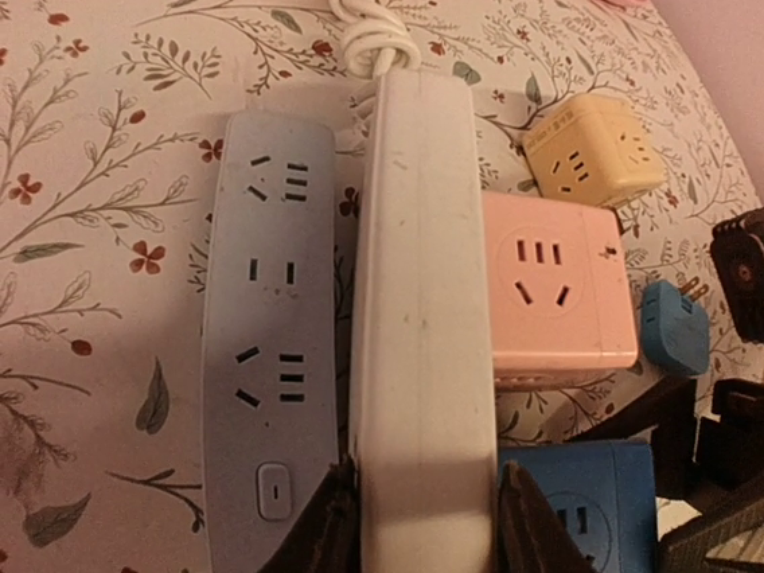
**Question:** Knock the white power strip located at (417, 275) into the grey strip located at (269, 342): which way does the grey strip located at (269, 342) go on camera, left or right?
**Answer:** left

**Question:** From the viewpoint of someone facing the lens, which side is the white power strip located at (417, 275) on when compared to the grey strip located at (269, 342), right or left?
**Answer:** left

